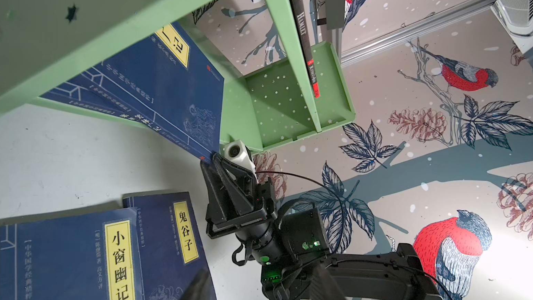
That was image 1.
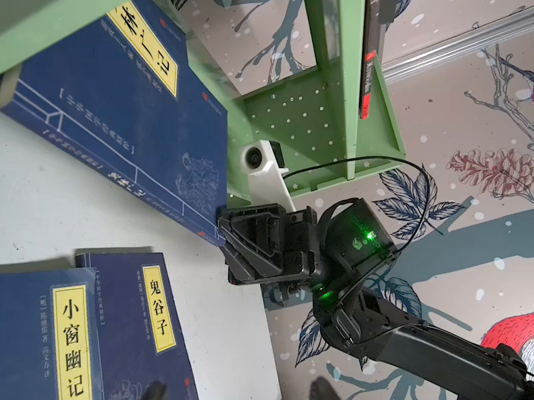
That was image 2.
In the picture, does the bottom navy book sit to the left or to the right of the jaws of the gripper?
left

